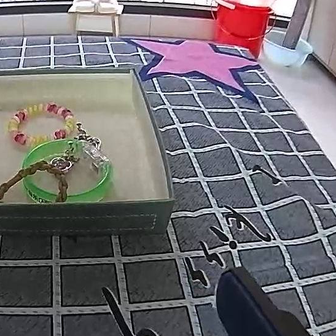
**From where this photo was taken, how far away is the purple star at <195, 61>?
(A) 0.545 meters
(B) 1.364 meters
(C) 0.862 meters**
A

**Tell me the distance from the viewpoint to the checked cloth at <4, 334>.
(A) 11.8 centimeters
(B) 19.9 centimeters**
B

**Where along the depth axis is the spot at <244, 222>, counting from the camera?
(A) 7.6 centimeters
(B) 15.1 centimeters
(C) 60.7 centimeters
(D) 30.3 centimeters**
D

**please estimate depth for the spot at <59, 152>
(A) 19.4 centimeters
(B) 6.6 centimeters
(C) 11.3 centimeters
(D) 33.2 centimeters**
D

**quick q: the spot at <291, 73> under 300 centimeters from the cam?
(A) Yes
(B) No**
A

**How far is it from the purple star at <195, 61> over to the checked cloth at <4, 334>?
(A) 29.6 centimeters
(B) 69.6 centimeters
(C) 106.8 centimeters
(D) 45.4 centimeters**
D

